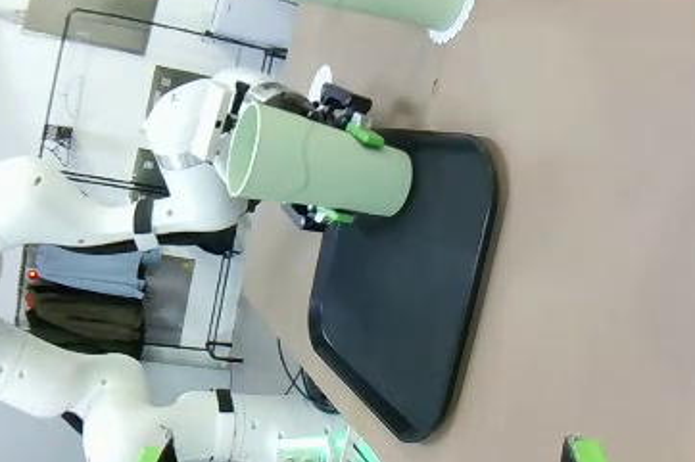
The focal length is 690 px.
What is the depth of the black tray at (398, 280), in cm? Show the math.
True size ≈ 26.3 cm
Edges: (370, 407), (431, 132)
Size in the image = √((431 - 370)² + (407 - 132)²) = 282 px
Depth = focal length × true size / size in the image = 690 × 26.3 / 282 = 64.4 cm
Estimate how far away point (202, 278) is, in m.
4.471
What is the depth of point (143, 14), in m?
3.976
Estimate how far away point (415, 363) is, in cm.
60.1
